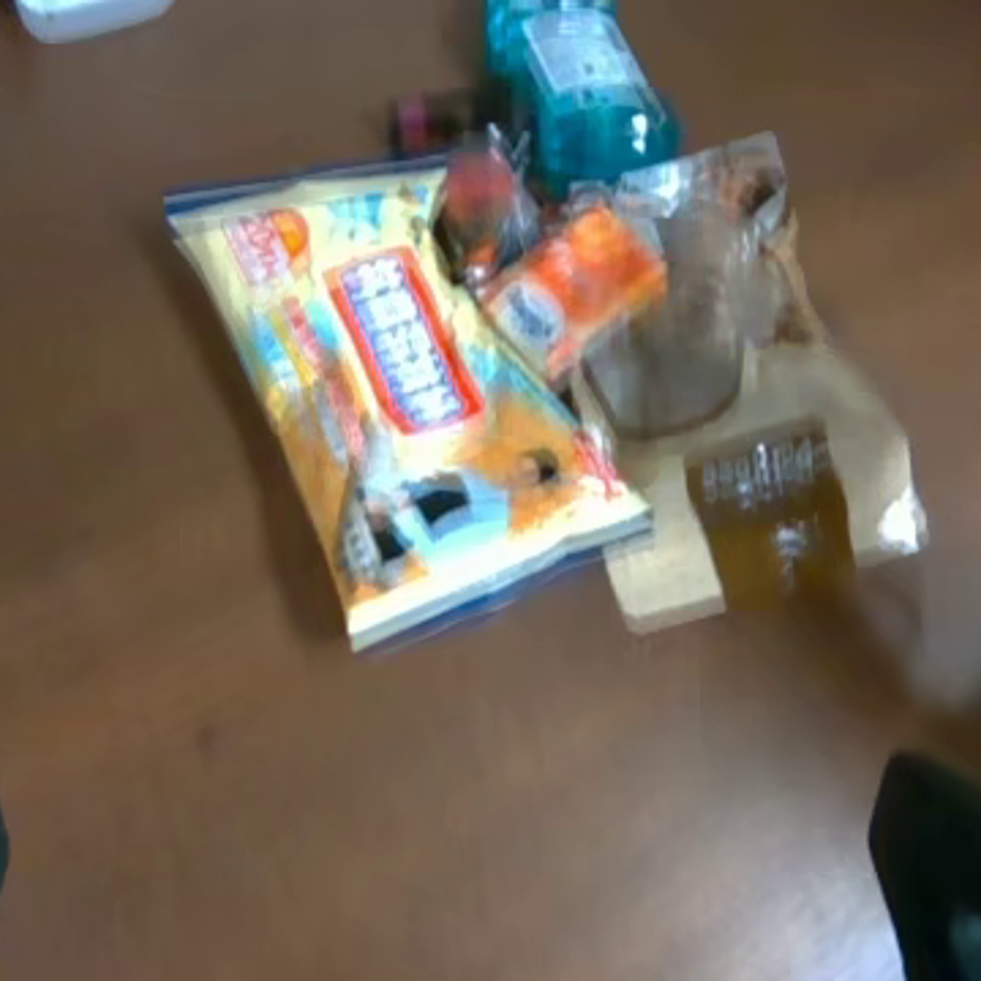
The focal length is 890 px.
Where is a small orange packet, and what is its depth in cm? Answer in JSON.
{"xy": [589, 276], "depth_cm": 40.2}
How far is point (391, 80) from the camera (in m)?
0.498
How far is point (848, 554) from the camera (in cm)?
40.2
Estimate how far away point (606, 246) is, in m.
0.405
